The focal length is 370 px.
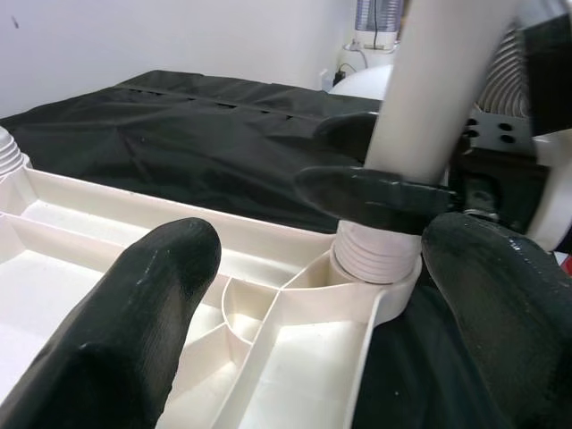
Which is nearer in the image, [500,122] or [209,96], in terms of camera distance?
[500,122]

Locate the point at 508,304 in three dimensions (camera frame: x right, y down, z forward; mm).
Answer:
(39, 17, 65)

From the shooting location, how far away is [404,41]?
15.1cm

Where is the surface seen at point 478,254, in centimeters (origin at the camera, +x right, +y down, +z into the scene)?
(3.9, 0.9, 7.5)

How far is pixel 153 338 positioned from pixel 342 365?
5.36 inches

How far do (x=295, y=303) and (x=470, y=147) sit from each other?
0.373ft

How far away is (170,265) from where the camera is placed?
72mm

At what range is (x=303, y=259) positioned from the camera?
243mm

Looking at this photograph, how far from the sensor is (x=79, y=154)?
0.346 metres

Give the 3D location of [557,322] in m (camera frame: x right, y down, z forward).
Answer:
(0.042, 0.017, 0.057)

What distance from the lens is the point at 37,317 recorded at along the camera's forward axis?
0.205m

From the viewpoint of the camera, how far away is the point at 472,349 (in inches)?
3.12

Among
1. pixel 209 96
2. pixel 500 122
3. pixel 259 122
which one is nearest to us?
pixel 500 122

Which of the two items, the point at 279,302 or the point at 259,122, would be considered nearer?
the point at 279,302

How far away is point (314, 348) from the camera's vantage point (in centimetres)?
18.6

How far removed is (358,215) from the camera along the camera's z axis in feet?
0.587

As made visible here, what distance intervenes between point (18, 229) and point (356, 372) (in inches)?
9.38

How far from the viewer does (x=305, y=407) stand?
16.2 cm

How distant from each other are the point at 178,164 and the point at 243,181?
0.069 m

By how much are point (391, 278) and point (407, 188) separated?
0.063 meters

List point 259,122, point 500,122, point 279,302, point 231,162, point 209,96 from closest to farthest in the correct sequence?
point 500,122, point 279,302, point 231,162, point 259,122, point 209,96

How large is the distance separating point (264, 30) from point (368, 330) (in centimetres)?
79.6

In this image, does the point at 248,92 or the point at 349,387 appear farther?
the point at 248,92
